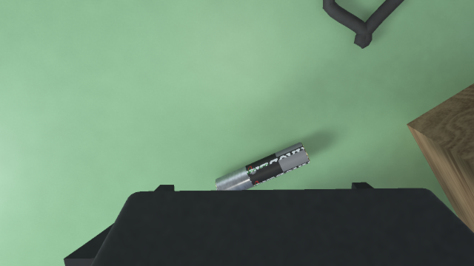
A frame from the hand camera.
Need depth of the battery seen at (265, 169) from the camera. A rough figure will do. approx. 156 mm
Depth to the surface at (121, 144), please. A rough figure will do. approx. 161 mm
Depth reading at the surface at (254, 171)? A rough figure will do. approx. 157 mm
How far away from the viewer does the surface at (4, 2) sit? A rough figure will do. approx. 139 mm
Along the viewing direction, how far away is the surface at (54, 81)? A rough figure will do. approx. 150 mm
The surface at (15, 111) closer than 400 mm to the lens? yep
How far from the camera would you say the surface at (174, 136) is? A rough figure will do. approx. 160 mm
